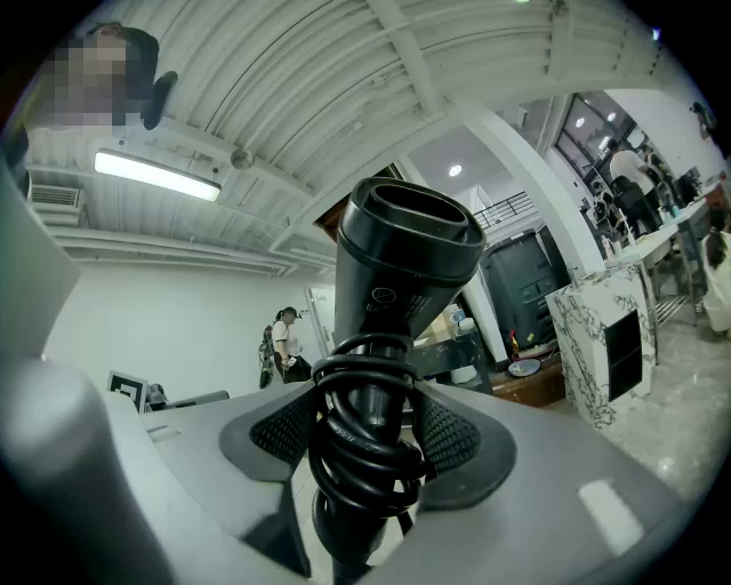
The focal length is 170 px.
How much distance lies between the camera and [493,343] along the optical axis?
120.8cm

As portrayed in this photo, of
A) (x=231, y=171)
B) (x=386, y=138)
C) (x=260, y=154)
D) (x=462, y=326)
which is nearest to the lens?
(x=462, y=326)

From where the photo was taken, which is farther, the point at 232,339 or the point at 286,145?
the point at 232,339

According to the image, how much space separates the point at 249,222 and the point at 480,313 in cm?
296.4

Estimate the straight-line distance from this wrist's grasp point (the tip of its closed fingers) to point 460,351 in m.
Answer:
0.81

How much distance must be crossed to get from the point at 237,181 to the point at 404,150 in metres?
1.89

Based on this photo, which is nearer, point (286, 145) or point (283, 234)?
point (286, 145)

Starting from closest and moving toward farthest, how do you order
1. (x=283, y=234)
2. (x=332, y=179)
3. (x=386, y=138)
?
(x=386, y=138) < (x=332, y=179) < (x=283, y=234)

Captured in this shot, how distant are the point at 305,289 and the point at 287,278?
464 millimetres

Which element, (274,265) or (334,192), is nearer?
(334,192)

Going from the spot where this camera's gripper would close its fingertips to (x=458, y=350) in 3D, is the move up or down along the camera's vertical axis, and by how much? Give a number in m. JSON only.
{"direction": "down", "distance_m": 0.211}

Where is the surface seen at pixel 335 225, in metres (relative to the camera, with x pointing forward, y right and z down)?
(2.579, -0.464, -1.082)

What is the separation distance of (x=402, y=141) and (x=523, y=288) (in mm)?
1857

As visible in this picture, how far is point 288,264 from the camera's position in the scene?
285.9 cm

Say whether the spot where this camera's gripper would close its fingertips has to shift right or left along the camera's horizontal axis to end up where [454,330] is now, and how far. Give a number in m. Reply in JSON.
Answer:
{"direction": "right", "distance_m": 0.620}

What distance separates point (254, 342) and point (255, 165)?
7.600ft

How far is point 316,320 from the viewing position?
3448mm

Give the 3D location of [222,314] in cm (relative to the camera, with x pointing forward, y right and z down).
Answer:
(205.8, -204.8, 29.1)

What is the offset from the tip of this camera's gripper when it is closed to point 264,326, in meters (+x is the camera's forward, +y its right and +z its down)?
(2.439, -1.619, 0.460)

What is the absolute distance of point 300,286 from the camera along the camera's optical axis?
3.50 m

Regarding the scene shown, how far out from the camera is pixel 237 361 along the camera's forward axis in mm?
1999

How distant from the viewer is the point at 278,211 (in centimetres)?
213.0

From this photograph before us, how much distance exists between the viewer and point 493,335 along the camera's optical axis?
121.4cm

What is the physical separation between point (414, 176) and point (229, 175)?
1.84 metres

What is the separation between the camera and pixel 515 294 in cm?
117.2

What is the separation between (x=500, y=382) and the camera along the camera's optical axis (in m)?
1.04

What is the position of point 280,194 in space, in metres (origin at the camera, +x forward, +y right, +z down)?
(1.895, -1.076, -1.274)
